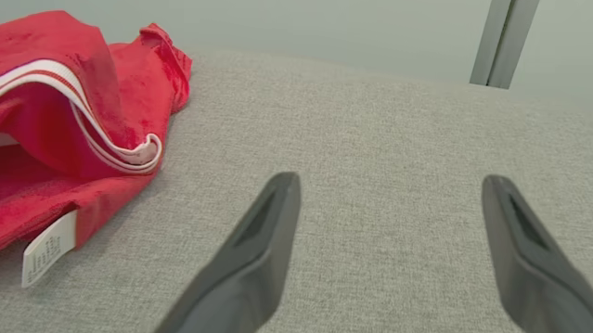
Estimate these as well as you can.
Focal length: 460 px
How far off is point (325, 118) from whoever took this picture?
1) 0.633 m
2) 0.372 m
2
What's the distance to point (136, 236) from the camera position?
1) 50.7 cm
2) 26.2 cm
2
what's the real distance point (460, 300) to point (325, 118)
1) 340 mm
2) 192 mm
2
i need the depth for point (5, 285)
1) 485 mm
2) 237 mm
2
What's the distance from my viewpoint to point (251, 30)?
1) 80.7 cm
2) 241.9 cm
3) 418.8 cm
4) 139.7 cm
1
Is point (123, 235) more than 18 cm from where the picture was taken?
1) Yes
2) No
1
